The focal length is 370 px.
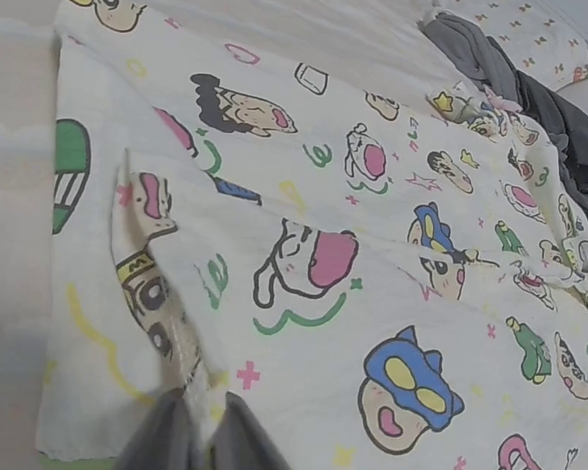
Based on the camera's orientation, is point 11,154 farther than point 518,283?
No

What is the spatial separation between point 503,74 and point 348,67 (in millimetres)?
544

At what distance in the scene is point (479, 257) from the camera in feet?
0.760

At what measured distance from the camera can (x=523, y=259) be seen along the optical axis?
0.876ft

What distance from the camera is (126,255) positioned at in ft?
0.316

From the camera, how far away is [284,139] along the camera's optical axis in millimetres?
193

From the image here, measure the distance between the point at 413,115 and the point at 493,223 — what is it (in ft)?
0.356

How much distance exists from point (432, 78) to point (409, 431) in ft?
1.477

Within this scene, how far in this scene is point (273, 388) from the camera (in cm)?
10.3

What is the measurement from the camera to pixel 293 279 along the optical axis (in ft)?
0.393

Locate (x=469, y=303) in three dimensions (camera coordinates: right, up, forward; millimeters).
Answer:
(91, -35, 191)

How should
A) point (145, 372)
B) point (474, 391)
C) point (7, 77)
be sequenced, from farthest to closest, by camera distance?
point (474, 391) → point (7, 77) → point (145, 372)

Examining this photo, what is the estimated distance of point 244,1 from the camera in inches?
11.69

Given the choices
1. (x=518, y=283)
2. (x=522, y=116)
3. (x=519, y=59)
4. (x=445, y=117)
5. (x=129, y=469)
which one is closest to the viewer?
(x=129, y=469)

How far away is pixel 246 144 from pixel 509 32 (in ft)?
4.031

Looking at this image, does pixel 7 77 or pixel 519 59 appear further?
pixel 519 59

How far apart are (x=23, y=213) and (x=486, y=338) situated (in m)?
0.200

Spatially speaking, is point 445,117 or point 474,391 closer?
point 474,391

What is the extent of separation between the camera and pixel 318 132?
22.1 centimetres

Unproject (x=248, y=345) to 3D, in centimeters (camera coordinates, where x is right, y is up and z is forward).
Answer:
(-1.2, -3.1, 10.3)

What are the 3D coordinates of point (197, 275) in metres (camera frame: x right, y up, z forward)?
(-0.025, -0.011, 0.098)

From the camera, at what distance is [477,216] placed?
0.920 feet

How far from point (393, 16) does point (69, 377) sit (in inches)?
28.00
